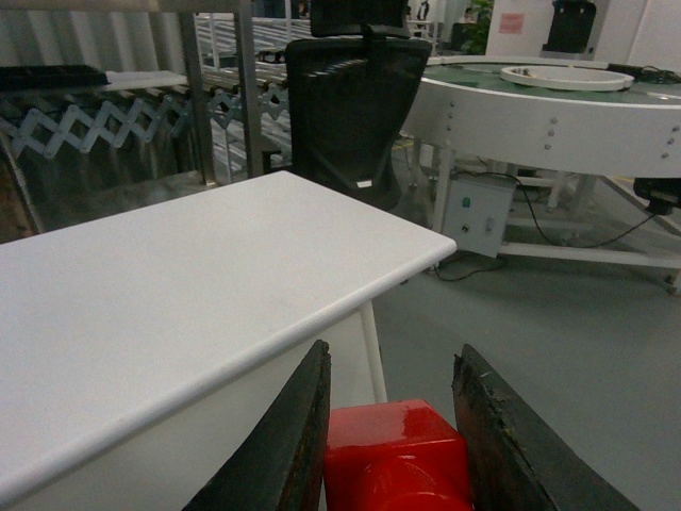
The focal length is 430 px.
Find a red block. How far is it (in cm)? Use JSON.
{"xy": [395, 456], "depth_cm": 8.3}
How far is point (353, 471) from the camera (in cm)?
8.3
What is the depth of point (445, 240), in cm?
71.4
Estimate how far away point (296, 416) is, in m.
0.074
